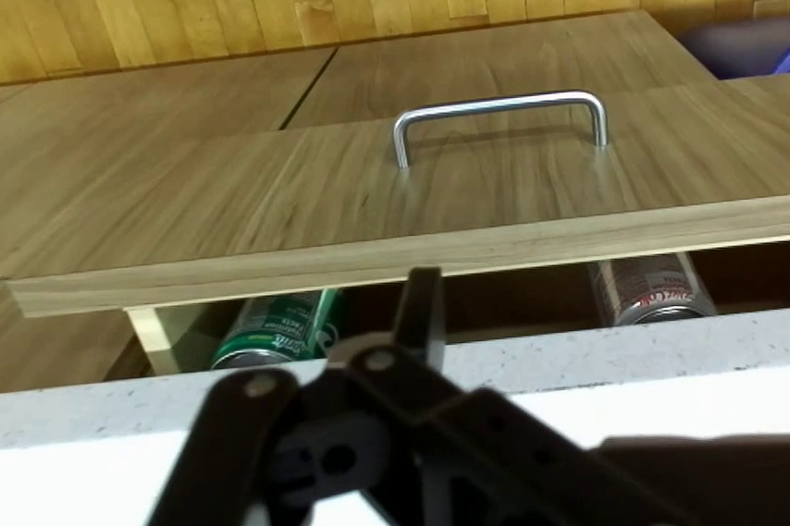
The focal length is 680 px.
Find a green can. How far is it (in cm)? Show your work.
Location: (283, 330)
Endpoints: (226, 335), (338, 322)
Apparent span = √((338 - 226)² + (335 - 322)²) = 113 px
True span ≈ 5.5 cm
Distance = focal length × true span / apparent span = 680 × 5.5 / 113 = 33.1 cm
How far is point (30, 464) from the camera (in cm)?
27.2
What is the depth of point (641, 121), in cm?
35.5
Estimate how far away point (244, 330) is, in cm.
32.3
